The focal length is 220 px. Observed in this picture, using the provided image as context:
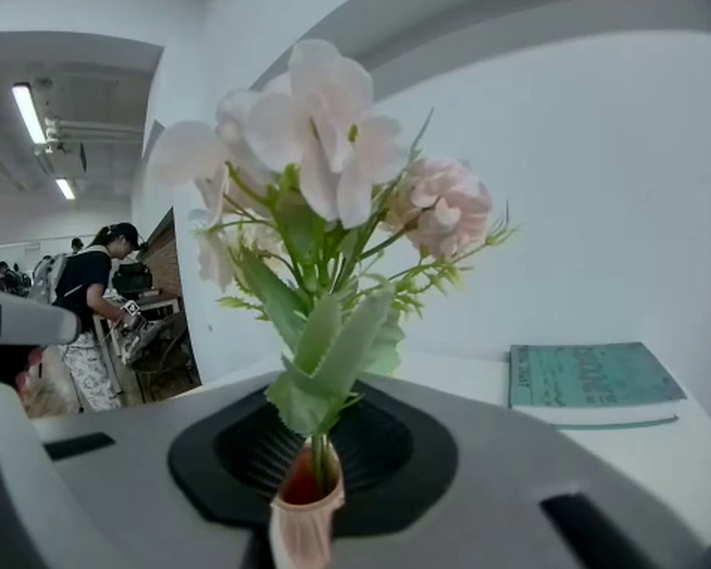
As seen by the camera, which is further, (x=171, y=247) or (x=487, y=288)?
(x=171, y=247)

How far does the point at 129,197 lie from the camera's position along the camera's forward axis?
331.5 centimetres

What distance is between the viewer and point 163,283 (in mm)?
2091

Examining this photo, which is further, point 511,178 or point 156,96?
point 156,96

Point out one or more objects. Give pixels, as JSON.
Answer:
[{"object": "small pinkish vase", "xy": [300, 532]}, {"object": "flowers", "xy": [323, 151]}]

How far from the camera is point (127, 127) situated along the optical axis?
1500mm

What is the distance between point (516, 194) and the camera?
0.341 meters

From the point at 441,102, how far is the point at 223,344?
1035 millimetres

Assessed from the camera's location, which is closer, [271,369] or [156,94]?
[271,369]

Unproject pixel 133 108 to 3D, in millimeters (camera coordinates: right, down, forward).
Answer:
(-2702, -2173, 1451)

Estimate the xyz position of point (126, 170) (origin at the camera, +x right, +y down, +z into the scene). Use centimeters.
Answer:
(-432.4, -210.0, 261.2)

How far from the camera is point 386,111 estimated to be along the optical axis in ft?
1.380

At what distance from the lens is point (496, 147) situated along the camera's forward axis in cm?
33.5

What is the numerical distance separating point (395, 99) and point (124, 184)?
5.953 meters

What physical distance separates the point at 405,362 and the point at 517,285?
25.6cm

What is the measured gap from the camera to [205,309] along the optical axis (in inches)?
29.77

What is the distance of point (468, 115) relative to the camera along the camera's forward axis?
0.342 meters

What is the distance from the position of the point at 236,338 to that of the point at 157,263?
243.9 centimetres
